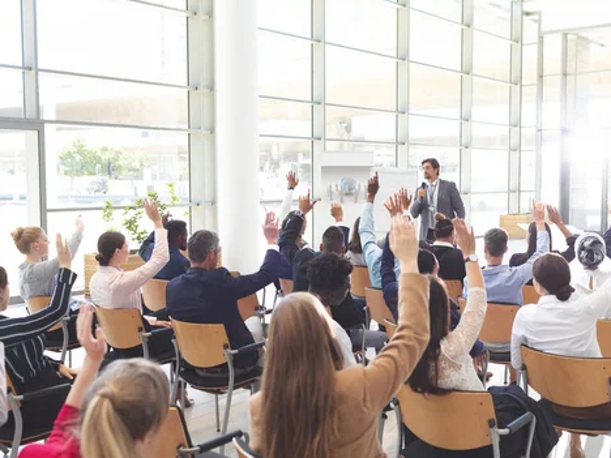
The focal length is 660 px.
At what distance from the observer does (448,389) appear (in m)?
2.70

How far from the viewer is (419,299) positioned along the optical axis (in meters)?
2.11

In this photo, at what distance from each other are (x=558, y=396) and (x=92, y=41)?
8.09 meters

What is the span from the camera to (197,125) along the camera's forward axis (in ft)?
33.9

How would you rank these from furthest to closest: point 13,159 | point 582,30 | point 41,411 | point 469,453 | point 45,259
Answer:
point 582,30 > point 13,159 > point 45,259 > point 41,411 > point 469,453

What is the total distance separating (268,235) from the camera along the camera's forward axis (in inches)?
172

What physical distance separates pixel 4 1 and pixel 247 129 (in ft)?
10.9

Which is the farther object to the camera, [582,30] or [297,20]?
[582,30]

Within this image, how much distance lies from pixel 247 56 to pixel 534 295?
5.36 meters

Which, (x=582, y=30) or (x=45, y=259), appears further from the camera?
(x=582, y=30)

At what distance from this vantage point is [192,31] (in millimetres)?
10208

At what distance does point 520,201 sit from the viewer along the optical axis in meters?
17.0

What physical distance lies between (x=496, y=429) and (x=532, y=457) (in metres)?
0.51

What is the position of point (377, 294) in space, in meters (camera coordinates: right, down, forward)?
(0.57, 0.51, 5.16)

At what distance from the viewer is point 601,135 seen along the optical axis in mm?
16287

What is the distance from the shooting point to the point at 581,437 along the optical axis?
13.7 ft

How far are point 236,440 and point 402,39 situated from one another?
39.8ft

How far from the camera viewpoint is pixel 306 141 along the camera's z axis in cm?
1175

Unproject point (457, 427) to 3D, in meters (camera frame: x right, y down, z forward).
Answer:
(0.61, 0.80, 2.65)

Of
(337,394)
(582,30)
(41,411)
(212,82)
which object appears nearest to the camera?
(337,394)

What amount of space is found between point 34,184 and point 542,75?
1296cm

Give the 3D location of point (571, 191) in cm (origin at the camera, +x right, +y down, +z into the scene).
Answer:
(684, -97, 1679)

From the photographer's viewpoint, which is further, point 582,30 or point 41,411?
point 582,30
